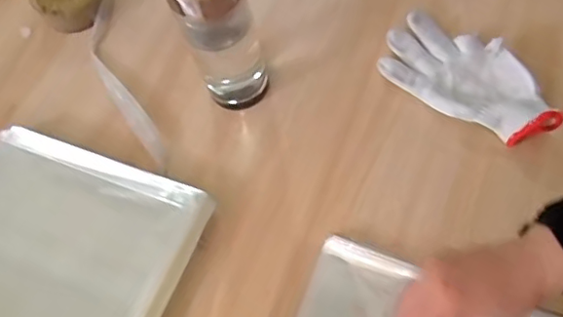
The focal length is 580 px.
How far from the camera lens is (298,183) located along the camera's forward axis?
579mm

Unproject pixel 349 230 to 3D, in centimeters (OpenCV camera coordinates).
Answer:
(6.5, 6.8, 55.7)

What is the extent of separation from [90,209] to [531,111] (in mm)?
438

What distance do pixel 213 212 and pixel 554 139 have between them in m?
0.35

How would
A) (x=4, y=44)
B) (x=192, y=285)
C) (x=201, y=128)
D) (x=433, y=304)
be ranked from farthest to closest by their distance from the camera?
1. (x=4, y=44)
2. (x=201, y=128)
3. (x=192, y=285)
4. (x=433, y=304)

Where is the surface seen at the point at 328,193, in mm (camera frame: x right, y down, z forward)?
(47, 34, 574)

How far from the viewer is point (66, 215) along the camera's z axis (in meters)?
0.59

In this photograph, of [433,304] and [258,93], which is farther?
[258,93]

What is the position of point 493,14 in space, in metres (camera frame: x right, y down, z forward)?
(0.247, -0.168, 0.648)

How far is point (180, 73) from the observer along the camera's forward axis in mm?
651

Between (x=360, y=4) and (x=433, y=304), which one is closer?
(x=433, y=304)

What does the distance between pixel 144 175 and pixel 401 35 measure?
30.3 centimetres

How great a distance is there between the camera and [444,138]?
579mm

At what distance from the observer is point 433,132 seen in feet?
1.92

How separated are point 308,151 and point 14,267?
11.72 inches

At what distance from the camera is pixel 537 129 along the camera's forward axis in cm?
54.5

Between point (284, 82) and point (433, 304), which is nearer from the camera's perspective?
point (433, 304)

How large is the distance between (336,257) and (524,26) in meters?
0.35

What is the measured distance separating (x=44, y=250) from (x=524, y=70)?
0.50 metres

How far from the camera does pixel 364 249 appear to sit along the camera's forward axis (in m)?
0.53

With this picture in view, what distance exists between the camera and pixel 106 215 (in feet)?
1.91

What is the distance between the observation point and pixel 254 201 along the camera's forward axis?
22.80 inches

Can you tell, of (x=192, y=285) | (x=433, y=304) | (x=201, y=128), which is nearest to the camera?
(x=433, y=304)
